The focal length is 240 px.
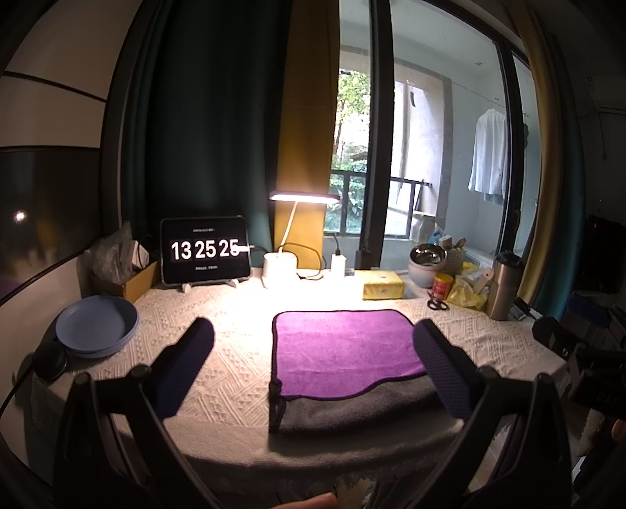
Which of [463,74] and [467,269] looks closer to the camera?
[467,269]

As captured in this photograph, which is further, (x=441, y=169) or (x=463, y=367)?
(x=441, y=169)

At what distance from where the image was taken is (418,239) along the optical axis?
2.398 meters

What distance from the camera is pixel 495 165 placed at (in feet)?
4.703

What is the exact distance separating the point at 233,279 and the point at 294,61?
62.6cm

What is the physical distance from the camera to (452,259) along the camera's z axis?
2.258ft

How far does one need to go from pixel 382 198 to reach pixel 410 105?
7.315ft

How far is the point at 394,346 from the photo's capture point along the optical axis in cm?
41.6

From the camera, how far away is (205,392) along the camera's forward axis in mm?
279

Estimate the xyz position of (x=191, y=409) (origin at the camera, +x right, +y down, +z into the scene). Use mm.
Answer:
(-162, 211, 242)

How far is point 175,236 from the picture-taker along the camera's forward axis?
22.55 inches

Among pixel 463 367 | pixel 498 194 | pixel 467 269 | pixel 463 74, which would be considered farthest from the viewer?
pixel 463 74

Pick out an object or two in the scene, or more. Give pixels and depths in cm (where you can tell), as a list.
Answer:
- tablet clock (205, 250): 61.1 cm
- blue plate (95, 327)
- lit desk lamp (279, 270): 66.3 cm
- yellow tissue pack (381, 285): 60.1 cm
- folded towel (343, 348): 41.3 cm

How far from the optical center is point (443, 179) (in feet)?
7.187

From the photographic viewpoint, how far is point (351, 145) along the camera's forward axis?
225.4 cm

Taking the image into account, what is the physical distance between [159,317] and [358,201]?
233.6cm

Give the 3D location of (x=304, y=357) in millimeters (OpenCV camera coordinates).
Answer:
(-10, 179, 383)

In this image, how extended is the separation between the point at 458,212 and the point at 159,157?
2.710 metres
